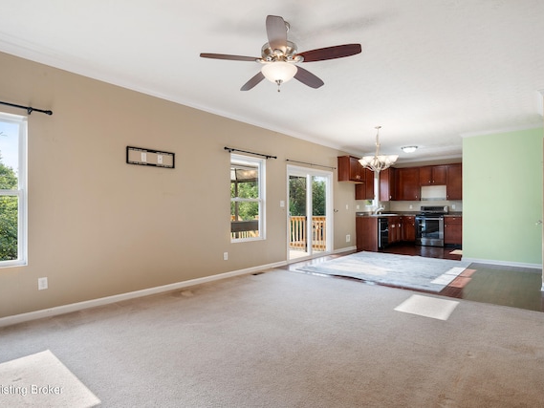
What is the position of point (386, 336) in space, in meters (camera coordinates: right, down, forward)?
(0.98, 1.14, 2.75)

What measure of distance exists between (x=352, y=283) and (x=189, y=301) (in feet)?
7.58

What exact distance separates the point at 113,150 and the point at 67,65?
0.96 metres

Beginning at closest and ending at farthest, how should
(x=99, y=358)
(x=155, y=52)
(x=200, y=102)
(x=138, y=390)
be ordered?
(x=138, y=390) → (x=99, y=358) → (x=155, y=52) → (x=200, y=102)

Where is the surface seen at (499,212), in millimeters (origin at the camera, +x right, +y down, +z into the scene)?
(4240, 160, 6044)

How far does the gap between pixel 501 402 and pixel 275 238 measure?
4.29 m

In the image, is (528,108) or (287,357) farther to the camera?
(528,108)

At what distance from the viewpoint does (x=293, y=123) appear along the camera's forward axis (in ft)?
18.7

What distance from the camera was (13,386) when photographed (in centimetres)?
194

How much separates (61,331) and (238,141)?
3.52 metres

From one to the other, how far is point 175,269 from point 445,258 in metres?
5.57

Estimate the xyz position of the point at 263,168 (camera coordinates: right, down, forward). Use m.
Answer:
(-0.16, -0.64, 5.70)

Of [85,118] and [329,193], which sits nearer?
[85,118]

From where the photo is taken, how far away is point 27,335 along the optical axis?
104 inches

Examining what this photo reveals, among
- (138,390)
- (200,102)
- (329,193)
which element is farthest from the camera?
(329,193)

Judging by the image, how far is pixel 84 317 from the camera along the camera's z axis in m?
3.09

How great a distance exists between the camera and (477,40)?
290 cm

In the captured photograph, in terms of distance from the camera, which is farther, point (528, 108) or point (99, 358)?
point (528, 108)

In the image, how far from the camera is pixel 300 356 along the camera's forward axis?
93.2 inches

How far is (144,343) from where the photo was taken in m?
2.55

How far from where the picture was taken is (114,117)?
144 inches

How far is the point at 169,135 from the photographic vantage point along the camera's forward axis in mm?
4230

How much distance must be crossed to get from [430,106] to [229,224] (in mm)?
3529
